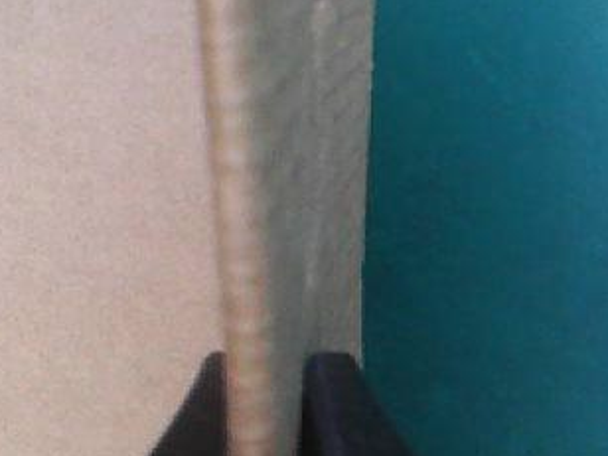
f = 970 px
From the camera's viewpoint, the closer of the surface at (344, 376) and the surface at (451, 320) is the surface at (344, 376).
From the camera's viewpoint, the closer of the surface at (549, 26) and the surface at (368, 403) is the surface at (368, 403).
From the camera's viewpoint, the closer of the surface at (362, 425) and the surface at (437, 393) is the surface at (362, 425).
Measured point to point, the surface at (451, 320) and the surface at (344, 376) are 14.8cm apart.
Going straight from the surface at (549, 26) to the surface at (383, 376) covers 10.0cm.
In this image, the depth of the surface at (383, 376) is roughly 26.5cm.
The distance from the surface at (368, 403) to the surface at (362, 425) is 0.6cm.
